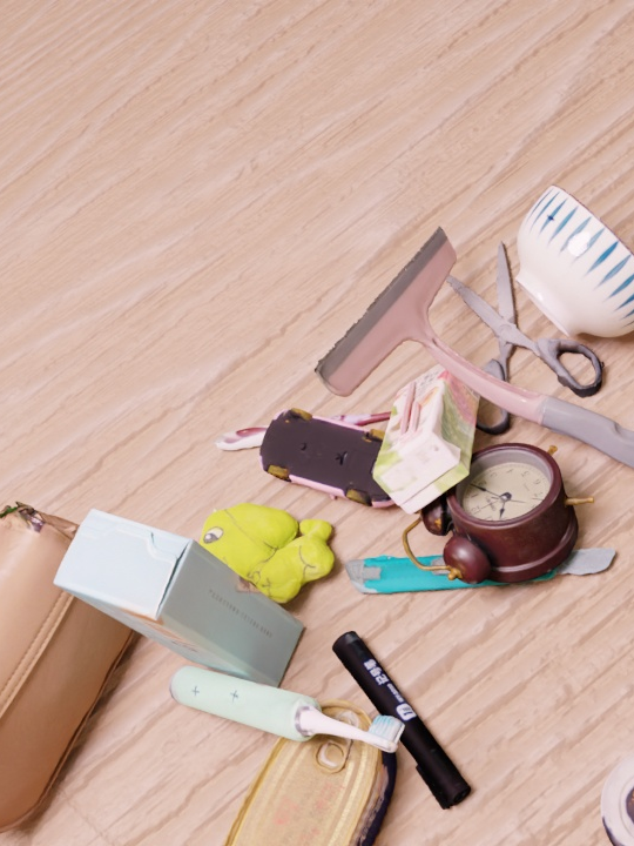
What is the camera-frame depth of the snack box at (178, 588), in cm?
66.9
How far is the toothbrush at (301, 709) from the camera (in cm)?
64.7
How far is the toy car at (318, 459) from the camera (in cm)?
77.7
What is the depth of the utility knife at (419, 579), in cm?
72.0
